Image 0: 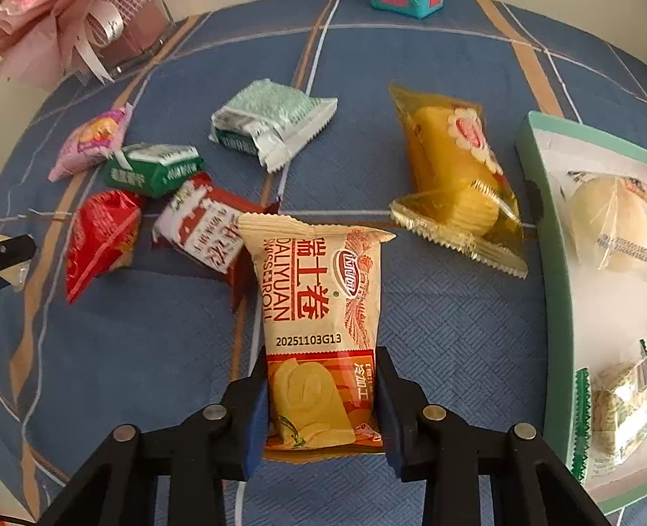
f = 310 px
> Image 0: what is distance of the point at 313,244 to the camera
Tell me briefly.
Around 11.3 centimetres.
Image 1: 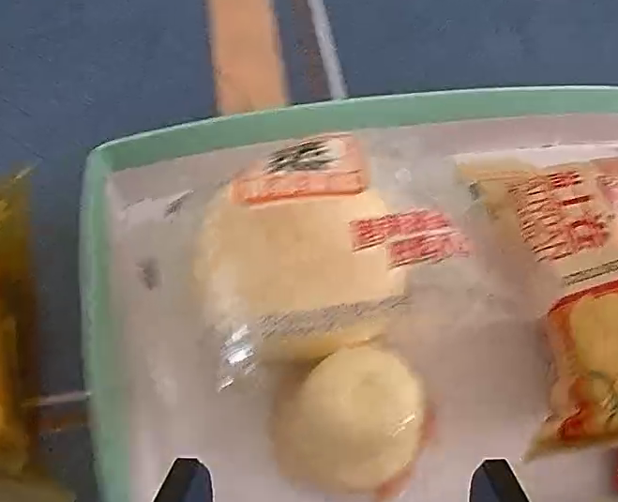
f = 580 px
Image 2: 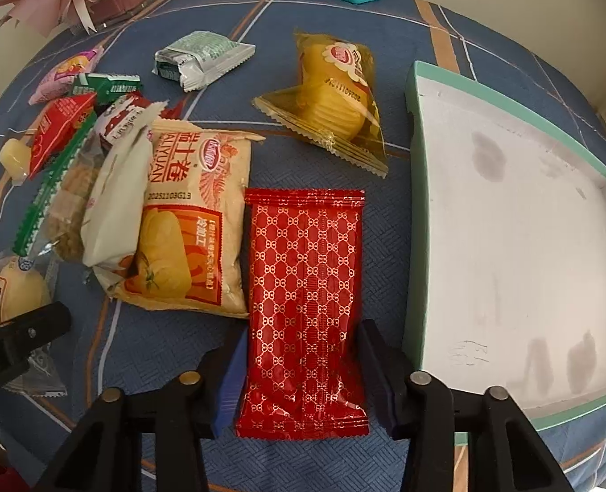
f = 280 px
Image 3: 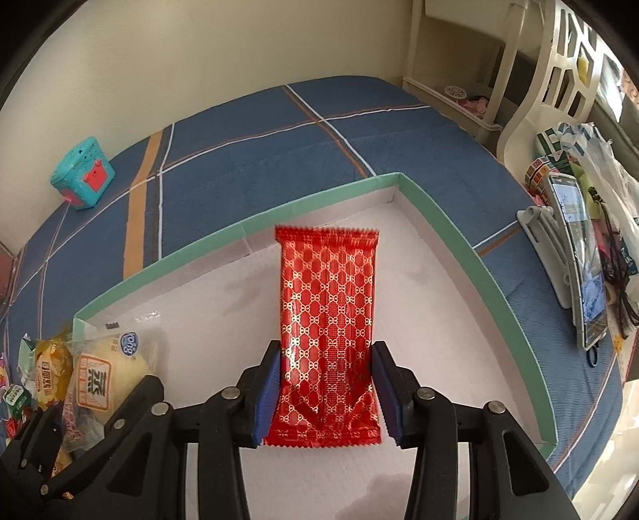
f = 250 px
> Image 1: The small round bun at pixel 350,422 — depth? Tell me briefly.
Approximately 12.7 centimetres.
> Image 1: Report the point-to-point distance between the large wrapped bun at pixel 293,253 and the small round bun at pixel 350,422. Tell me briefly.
It comes to 4.1 centimetres.
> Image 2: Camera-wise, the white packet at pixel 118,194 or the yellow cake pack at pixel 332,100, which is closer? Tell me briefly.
The white packet is nearer the lens.
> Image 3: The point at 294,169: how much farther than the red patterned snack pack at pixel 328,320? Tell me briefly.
Estimated 9.0 centimetres.
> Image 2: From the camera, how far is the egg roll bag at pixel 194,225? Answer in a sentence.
The egg roll bag at pixel 194,225 sits about 10.8 centimetres away.
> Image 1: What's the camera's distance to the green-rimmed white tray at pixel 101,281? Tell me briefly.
Roughly 15.2 centimetres.
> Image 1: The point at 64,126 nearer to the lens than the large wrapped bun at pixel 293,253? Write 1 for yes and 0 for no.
0
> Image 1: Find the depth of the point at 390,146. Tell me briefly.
I'd estimate 19.4 centimetres.
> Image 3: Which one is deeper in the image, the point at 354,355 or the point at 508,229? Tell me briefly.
It would be the point at 508,229.
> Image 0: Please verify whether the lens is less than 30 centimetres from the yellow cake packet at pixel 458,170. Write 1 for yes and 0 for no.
1
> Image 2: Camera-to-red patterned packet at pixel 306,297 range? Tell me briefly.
Around 11.6 centimetres.
